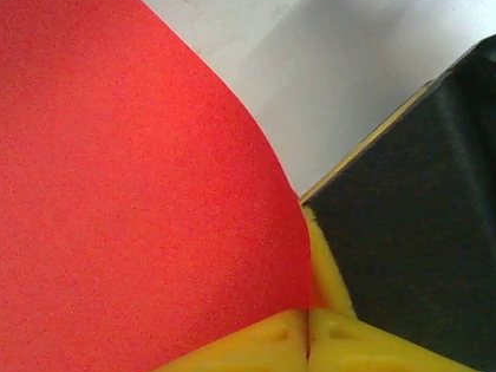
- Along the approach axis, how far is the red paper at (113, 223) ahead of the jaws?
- About 3.1 cm along the axis.
